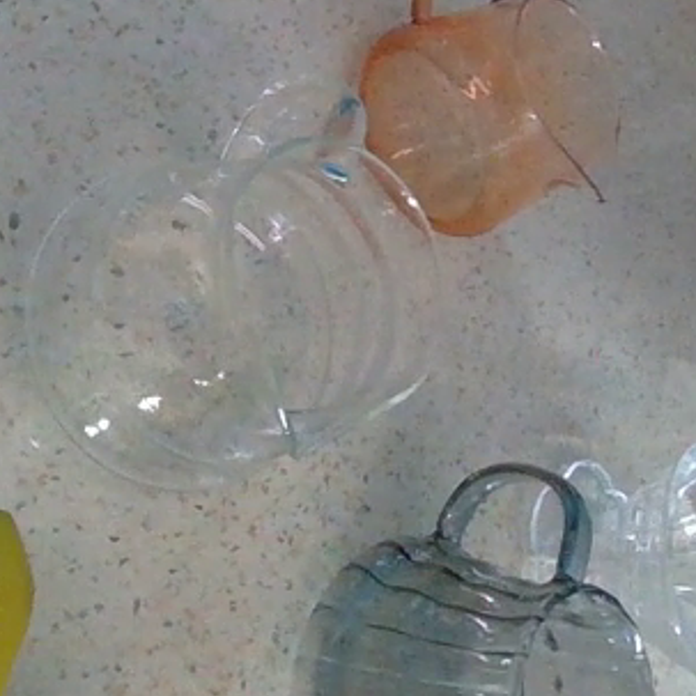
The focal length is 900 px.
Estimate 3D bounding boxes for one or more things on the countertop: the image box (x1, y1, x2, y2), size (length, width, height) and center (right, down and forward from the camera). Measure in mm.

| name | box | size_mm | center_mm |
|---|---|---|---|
| clear footed glass | [25, 87, 441, 489] | [181, 131, 78] | [-4, -26, 319] |

